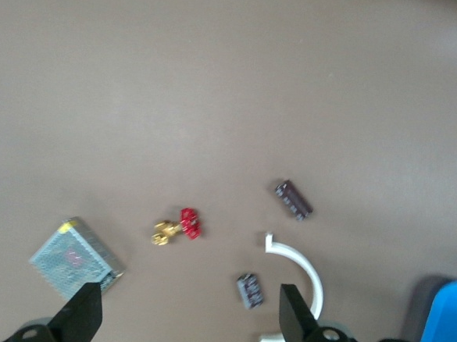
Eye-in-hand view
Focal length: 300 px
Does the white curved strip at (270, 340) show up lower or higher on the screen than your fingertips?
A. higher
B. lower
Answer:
B
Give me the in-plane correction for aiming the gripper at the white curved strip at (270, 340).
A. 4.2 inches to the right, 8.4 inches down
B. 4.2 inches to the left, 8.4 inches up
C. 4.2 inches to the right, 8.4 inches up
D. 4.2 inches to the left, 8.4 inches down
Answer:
A
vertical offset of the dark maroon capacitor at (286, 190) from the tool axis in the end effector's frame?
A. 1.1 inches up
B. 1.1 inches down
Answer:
A
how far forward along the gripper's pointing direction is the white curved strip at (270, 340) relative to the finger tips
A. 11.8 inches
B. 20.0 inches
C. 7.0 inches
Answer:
A
